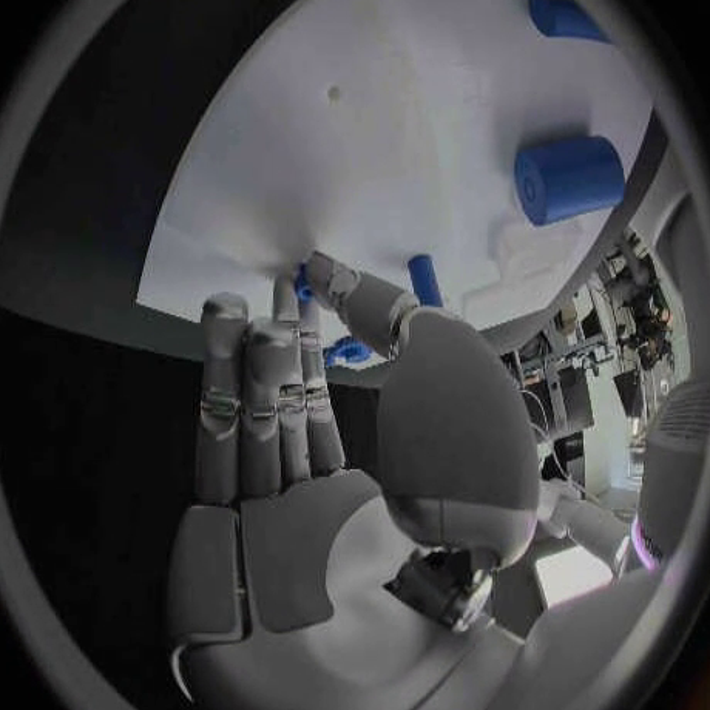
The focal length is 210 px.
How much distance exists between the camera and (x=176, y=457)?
8.61 inches

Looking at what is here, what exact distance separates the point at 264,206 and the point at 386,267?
0.10m

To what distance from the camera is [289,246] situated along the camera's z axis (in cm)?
11.8

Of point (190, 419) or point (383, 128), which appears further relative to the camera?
point (190, 419)

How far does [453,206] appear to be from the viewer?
105 millimetres

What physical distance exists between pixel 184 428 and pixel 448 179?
0.37m

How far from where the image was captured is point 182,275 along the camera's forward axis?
10.9 cm

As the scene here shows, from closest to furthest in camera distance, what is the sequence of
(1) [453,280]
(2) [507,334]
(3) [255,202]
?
(3) [255,202]
(1) [453,280]
(2) [507,334]

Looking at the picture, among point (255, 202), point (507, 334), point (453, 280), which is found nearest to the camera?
point (255, 202)

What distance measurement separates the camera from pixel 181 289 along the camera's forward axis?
0.12 m

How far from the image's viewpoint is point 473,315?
0.25m

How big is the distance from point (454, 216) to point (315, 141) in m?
0.09

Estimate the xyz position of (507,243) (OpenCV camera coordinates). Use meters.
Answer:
(0.122, -0.071, 0.132)

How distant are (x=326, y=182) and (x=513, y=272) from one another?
0.19 metres

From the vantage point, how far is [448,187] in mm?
94

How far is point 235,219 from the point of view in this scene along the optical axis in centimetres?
9.0

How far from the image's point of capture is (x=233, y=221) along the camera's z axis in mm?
91

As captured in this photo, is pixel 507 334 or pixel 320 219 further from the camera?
pixel 507 334

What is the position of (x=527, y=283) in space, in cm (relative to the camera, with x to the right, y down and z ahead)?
(19.1, -6.2, 17.9)

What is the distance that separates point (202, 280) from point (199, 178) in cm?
7.1

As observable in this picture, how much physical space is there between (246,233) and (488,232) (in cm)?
16.2

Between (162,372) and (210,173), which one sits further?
(162,372)

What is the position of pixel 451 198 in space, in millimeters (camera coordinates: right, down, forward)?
(57, -72, 100)
